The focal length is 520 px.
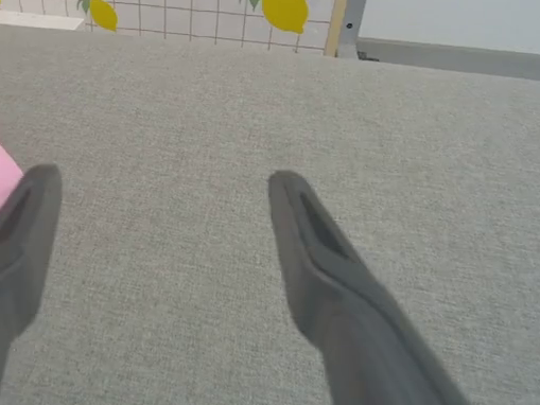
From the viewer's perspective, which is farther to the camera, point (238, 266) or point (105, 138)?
point (105, 138)

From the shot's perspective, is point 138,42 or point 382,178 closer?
point 382,178

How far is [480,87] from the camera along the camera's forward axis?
0.426 m

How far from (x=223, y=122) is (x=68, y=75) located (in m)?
0.126

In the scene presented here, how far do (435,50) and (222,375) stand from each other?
107.6 cm

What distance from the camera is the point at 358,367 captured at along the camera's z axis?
7.7cm

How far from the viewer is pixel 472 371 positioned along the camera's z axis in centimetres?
23.9

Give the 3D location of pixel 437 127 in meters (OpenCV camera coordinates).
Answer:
(0.107, -0.050, 0.373)

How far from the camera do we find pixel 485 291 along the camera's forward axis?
0.271m

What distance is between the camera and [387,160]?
334 millimetres

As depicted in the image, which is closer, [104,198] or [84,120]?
[104,198]

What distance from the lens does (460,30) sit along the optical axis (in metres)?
1.125

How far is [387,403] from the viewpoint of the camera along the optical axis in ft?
0.234

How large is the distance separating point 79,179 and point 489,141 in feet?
0.849

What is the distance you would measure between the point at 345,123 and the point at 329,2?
613mm

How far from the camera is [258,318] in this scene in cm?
23.9

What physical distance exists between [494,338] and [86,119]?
245mm

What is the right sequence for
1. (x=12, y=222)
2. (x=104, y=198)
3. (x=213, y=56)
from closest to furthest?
(x=12, y=222), (x=104, y=198), (x=213, y=56)

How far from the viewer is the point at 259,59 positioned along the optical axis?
17.09 inches

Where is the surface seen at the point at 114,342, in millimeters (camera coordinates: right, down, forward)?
(-64, 59, 219)

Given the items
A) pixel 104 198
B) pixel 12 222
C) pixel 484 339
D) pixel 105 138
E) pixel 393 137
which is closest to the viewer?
pixel 12 222

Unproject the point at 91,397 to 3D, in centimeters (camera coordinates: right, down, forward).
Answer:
(-6.8, 7.6, 20.3)

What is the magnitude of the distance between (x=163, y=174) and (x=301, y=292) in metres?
0.215
